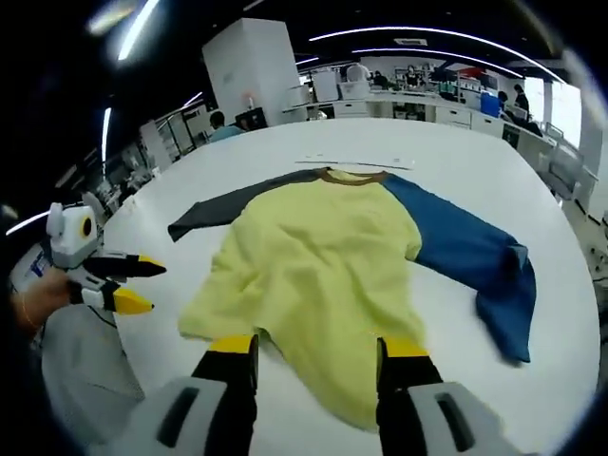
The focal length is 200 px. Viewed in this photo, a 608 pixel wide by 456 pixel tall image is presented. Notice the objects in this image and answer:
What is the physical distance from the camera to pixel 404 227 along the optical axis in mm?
242

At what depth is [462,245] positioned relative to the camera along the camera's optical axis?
8.04 inches

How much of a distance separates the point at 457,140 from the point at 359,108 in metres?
1.68

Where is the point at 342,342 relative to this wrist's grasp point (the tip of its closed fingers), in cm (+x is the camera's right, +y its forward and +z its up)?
(1.2, 2.2, -2.6)

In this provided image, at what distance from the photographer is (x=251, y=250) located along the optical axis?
0.26 meters

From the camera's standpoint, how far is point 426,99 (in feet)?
5.84

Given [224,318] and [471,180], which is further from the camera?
[471,180]

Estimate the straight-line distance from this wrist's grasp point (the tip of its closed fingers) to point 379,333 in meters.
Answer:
0.06

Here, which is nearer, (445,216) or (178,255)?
(445,216)

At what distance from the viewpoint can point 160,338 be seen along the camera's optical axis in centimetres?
19.0

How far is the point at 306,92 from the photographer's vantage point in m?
1.93

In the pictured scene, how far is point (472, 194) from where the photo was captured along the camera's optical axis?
27.7 cm

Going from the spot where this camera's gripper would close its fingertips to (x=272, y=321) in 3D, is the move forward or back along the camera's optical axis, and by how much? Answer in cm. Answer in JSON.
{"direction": "forward", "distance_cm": 3.6}

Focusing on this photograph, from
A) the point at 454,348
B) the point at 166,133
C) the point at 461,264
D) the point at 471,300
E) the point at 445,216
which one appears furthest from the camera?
the point at 166,133

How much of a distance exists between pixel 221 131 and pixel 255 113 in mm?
591

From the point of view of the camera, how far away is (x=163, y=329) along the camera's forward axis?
0.660ft

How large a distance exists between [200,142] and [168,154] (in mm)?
1079

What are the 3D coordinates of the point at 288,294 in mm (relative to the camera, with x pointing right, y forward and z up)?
(-24, 183, -47)

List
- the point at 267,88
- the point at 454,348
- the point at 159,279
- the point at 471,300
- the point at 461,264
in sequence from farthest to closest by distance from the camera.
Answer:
the point at 267,88 → the point at 159,279 → the point at 461,264 → the point at 471,300 → the point at 454,348

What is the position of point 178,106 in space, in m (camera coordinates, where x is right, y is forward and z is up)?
(-3.922, 3.760, 3.969)

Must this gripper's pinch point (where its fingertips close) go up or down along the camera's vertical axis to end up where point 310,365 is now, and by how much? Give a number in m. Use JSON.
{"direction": "down", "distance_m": 0.047}

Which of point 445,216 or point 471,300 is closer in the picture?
point 471,300

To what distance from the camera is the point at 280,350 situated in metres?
0.16

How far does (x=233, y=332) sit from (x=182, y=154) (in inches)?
254.73

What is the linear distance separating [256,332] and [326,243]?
0.437ft

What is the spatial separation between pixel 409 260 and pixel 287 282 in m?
0.14

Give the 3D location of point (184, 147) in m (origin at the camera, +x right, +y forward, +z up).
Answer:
(-3.864, 4.584, 2.886)
